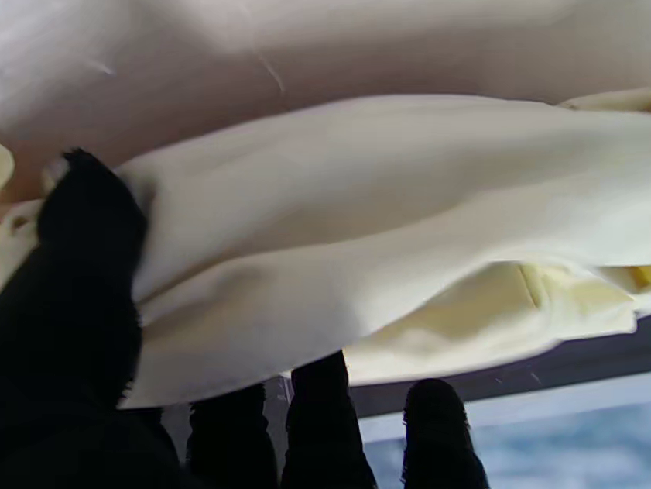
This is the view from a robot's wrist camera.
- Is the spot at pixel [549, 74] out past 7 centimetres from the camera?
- yes
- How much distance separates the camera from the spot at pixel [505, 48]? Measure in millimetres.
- approximately 140 millimetres
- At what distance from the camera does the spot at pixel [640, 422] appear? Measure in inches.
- approximately 18.9 inches
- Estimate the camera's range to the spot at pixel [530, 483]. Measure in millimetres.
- approximately 487 millimetres
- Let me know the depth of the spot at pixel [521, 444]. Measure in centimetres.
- approximately 49.8 centimetres
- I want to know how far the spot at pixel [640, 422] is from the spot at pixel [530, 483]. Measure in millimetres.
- approximately 125 millimetres
